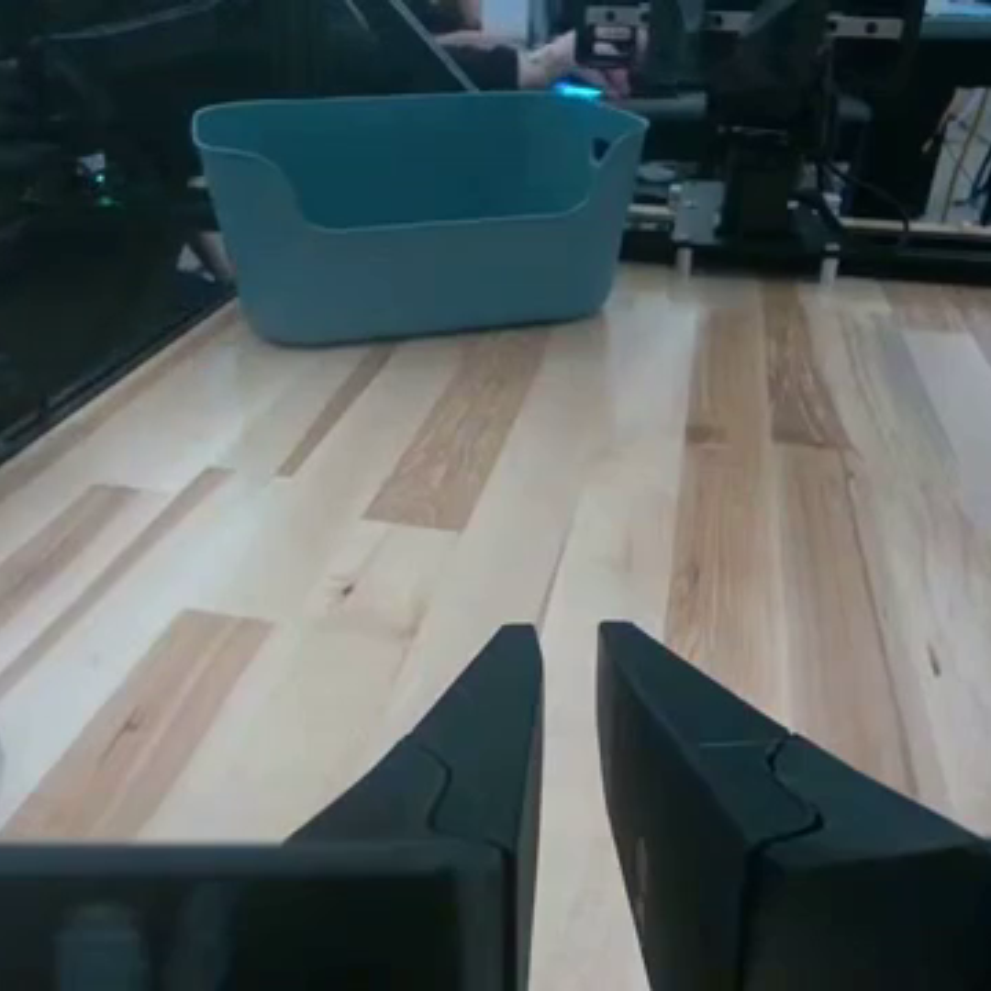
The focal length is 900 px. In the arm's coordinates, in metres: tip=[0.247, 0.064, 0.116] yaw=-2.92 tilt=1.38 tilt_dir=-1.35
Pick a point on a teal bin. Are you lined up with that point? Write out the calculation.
Teal bin: at (364, 265)
Where the gripper would land, going straight down: below the picture
Gap right in the picture ~ -0.078 m
Gap up in the picture ~ 0.434 m
Picture right, in the arm's axes = (cos(yaw), sin(yaw)) = (cos(-2.92), sin(-2.92)) = (-0.976, -0.220)
Picture up, in the arm's axes = (-sin(yaw), cos(yaw)) = (0.220, -0.976)
Move = gap right * picture right + gap up * picture up = -0.078 * (-0.976, -0.220) + 0.434 * (0.220, -0.976) = (0.172, -0.406) m
New position = tip + move = (0.247, 0.064) + (0.172, -0.406) = (0.419, -0.342) m
Distance to move = sqrt(0.172**2 + (-0.406)**2) = 0.441 m
Lined up (within 0.02 m)? 0.441 >= 0.02, so no
